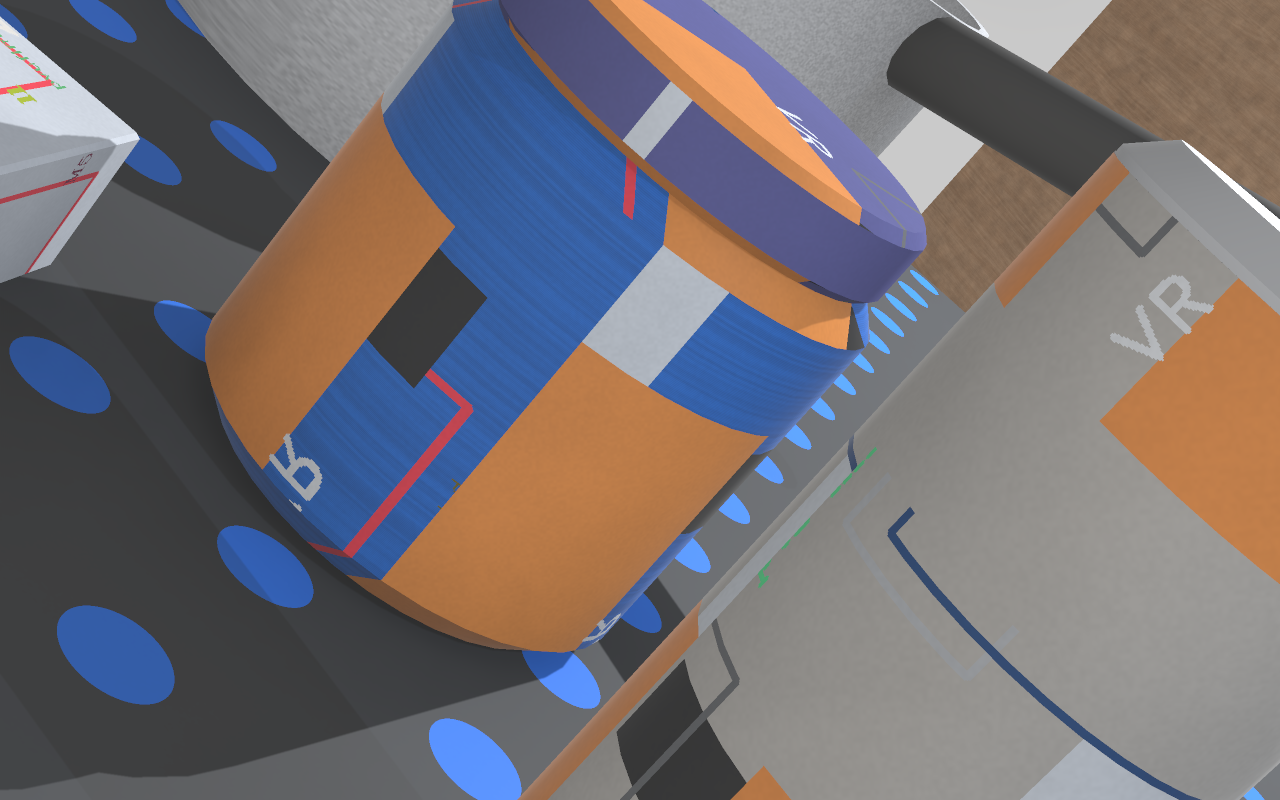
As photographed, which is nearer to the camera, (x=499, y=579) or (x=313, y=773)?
(x=313, y=773)

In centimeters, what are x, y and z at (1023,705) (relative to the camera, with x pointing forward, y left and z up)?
(16.9, -3.5, -2.8)

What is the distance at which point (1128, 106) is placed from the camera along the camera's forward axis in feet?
17.30

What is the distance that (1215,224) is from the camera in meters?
0.16

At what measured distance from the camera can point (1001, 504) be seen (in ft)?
0.56

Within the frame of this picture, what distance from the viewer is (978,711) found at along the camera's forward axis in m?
0.17

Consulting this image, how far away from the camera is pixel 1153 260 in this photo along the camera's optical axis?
0.17 m

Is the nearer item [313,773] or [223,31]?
[313,773]

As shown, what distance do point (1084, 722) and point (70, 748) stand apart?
120 millimetres

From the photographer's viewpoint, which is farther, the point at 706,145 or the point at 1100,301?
the point at 706,145

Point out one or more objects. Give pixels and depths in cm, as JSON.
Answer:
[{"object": "jar", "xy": [553, 310], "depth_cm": 27.2}]

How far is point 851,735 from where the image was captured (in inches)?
6.89

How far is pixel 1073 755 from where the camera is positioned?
0.17 metres

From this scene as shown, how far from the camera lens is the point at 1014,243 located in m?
5.39

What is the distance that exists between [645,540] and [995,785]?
0.432ft

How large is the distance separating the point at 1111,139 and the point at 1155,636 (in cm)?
27.7

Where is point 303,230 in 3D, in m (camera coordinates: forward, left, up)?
(0.297, 0.053, 0.027)

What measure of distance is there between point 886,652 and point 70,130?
166mm
